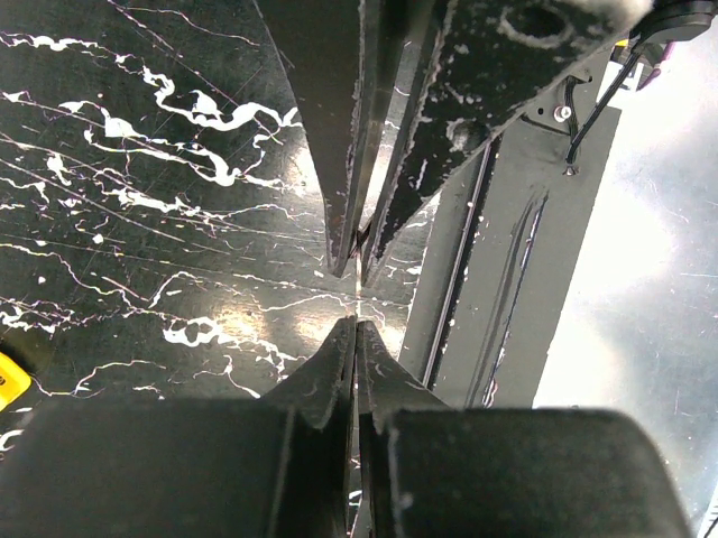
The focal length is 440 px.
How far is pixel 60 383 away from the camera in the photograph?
0.330 meters

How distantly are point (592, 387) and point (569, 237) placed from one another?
0.178m

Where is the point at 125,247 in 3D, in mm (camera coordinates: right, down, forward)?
(-174, -19, 322)

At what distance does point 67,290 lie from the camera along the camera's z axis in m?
0.318

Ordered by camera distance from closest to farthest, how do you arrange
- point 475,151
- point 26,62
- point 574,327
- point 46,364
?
point 475,151
point 26,62
point 46,364
point 574,327

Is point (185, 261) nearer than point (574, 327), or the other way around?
point (185, 261)

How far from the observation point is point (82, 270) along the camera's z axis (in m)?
0.318

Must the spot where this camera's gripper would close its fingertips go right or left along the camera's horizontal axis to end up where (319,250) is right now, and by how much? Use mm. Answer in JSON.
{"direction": "left", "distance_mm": 32}

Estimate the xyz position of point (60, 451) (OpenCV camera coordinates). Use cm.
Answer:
(-2.2, 1.3, 3.2)

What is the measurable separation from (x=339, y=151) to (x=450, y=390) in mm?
367

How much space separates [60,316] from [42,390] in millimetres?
60

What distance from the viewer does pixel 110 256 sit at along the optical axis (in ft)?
1.052

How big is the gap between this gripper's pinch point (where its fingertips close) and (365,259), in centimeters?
2.4

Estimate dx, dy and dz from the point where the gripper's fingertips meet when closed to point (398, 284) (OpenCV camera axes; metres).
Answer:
(0.036, -0.009, 0.241)

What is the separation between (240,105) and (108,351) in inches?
8.38

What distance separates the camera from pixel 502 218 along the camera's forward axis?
40.3 centimetres

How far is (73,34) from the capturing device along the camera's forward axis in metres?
0.286

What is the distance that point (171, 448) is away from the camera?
0.032 m

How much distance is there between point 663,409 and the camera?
1.704 feet

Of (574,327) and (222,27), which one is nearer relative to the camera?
(222,27)

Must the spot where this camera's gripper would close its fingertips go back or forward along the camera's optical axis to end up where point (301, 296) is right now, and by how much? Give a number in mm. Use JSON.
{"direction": "forward", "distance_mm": 219}

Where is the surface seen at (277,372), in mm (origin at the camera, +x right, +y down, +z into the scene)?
(-71, 86, 377)

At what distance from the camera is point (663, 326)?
0.491m

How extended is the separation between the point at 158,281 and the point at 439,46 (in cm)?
31.5

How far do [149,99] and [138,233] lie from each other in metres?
0.096

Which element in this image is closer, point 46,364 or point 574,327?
point 46,364

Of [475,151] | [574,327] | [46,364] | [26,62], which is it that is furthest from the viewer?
[574,327]
